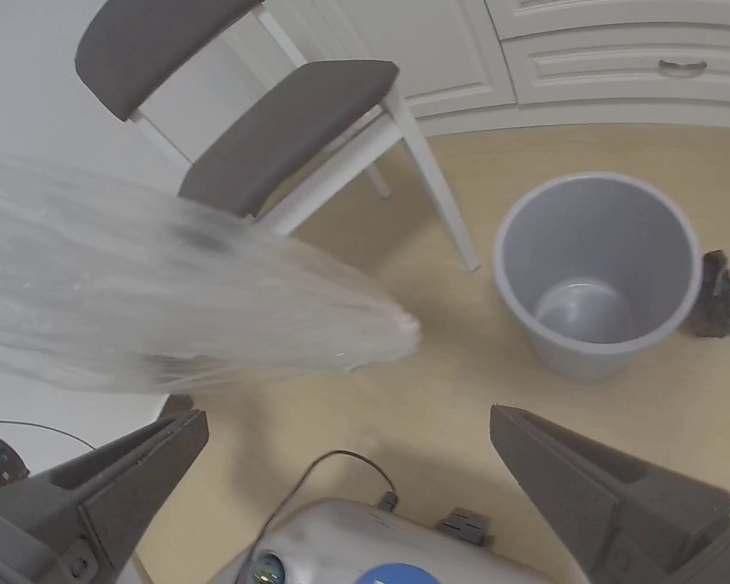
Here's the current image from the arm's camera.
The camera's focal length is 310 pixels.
(1) Which is farther out, the spot at column 499, row 52 or the spot at column 215, row 28?
(1) the spot at column 215, row 28 (2) the spot at column 499, row 52
Solution: 2
(2) what is distance of the spot at column 276, row 11 to the camera
(1) 1.08 m (2) 0.63 m
Solution: 2
(3) How far into the scene is the spot at column 441, row 235, counting from the camera?
(1) 3.09 m (2) 6.44 m (3) 1.48 m (4) 0.71 m
Solution: 4
